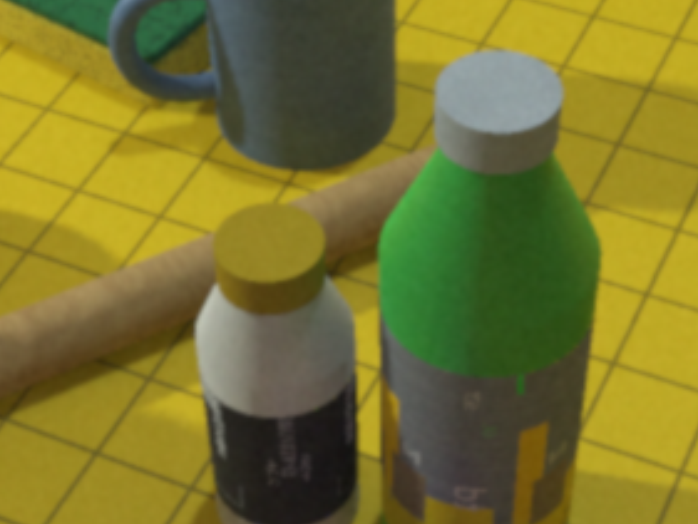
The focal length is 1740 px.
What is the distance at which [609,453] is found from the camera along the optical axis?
1.829ft

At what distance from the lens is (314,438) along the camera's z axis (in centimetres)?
49.3

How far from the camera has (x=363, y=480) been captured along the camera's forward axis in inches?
21.73

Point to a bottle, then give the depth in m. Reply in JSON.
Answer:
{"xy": [485, 338], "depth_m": 0.434}

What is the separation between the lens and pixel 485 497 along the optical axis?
0.48m

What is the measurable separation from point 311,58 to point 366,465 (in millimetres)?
151

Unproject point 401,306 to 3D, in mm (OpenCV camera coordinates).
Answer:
(13, 11, 442)

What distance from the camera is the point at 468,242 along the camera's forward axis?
0.42 meters

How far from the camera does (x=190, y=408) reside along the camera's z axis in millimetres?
574

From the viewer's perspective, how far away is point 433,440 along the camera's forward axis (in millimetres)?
469

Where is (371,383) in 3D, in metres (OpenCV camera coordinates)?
(0.007, 0.041, 0.580)

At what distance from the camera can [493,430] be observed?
45.9cm
